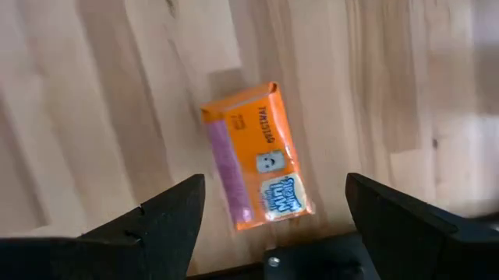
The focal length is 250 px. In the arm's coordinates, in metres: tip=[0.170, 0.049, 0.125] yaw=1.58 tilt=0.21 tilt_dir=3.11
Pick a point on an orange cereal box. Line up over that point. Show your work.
Orange cereal box: pixel (245, 117)
Where the gripper would land: (275, 172)
Offset right in the image ≈ -0.015 m
Offset up in the image ≈ 0.027 m
Image right, in the arm's axes = (cos(yaw), sin(yaw)) = (cos(1.58), sin(1.58)) = (-0.009, 1.000)
Image up, in the arm's axes = (-sin(yaw), cos(yaw)) = (-1.000, -0.009)
Move = offset right × image right + offset up × image up = -0.015 × (-0.009, 1.000) + 0.027 × (-1.000, -0.009) = (-0.027, -0.015) m
New position = tip + move = (0.170, 0.049) + (-0.027, -0.015) = (0.143, 0.034) m
Length of the move = √((-0.027)² + (-0.015)²) = 0.031 m
Already lined up (within 0.02 m)? 0.031 ≥ 0.02, so no
